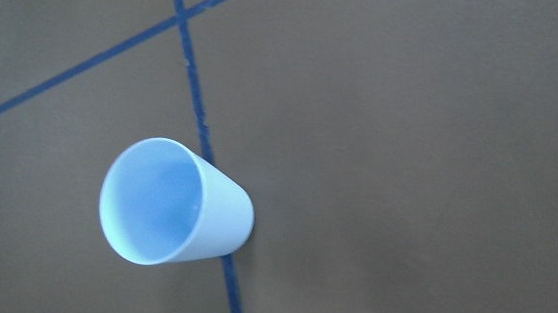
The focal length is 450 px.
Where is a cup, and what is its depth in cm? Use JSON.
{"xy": [168, 208], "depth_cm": 32.7}
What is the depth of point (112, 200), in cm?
28.6
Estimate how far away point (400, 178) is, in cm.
30.6
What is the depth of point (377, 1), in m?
0.332
